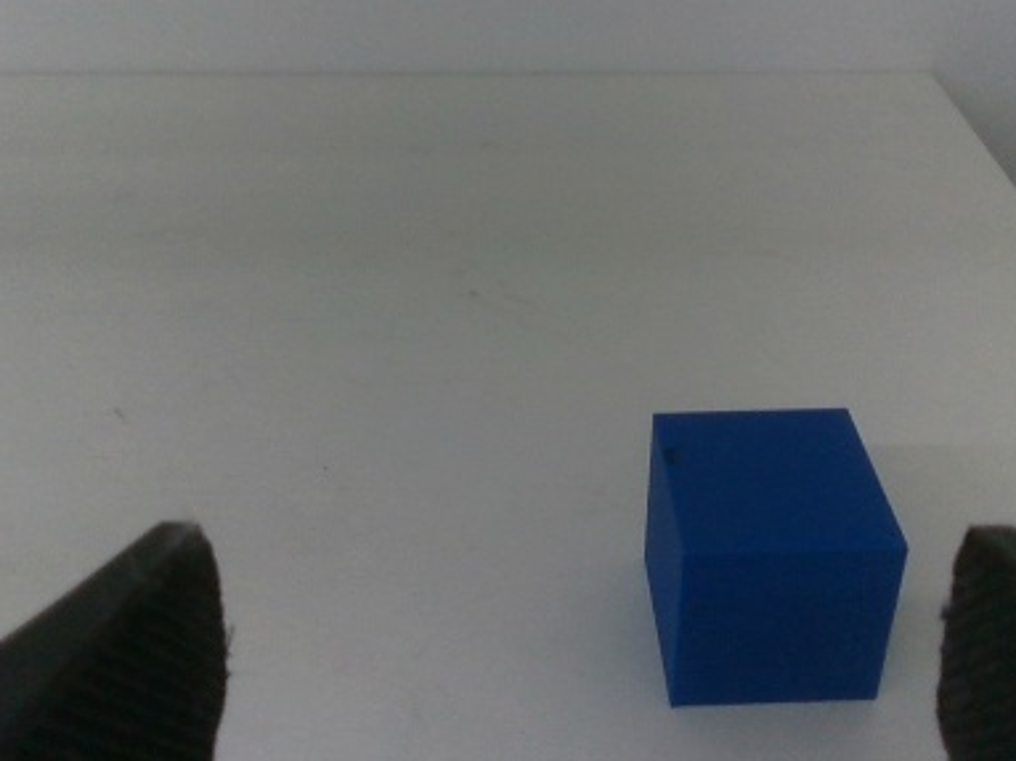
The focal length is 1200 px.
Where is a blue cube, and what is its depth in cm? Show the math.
Location: (770, 555)
Edge pixels: (771, 412), (780, 701)
Size in pixels = √((780 − 771)² + (701 − 412)²) = 289 px
Actual size ≈ 6.7 cm
Distance = focal length × actual size / size in pixels = 1200 × 6.7 / 289 = 27.8 cm
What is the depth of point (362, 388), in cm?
39.6
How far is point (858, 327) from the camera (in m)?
0.423
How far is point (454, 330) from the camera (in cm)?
42.5
